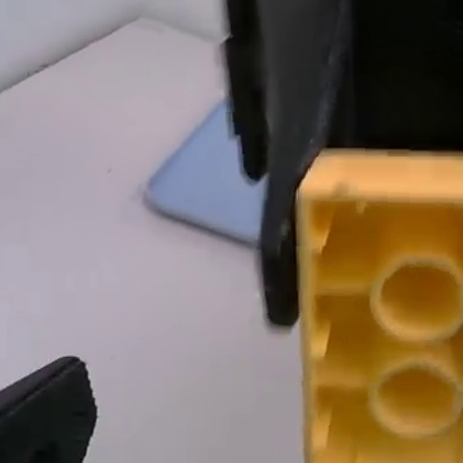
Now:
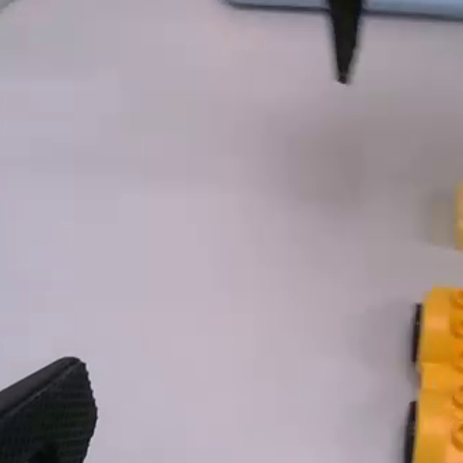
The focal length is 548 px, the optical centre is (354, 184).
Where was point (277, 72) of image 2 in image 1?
[175, 320]
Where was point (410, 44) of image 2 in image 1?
hidden
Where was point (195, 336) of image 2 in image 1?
out of view
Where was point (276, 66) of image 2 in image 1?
[176, 311]
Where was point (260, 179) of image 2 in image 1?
out of view
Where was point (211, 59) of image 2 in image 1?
[111, 285]
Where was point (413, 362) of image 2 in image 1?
out of view
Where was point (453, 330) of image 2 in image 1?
out of view
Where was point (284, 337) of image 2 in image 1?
out of view
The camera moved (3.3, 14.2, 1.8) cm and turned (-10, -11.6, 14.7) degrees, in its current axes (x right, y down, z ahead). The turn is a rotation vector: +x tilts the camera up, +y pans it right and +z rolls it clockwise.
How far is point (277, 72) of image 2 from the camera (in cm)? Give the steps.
Same point in image 1: (175, 320)
Lens distortion: small
With the camera's turn undone = (175, 320) rotated by (10, 11.6, -14.7) degrees = (320, 243)
Parallax in y = 243 - 72 = 171 px
Pixels from centre = 243 - 184 = 59 px
Depth = (focal length * move down - pixels from centre * move ahead) / parallax = (548 * 14.2 - 59 * 1.8) / 171 = (7781.6 - 106.2) / 171 = 7675.4 / 171 = 44.9 cm
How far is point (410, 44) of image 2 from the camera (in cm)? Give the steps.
Same point in image 1: hidden, so can't triangulate
Depth: about 48.1 cm
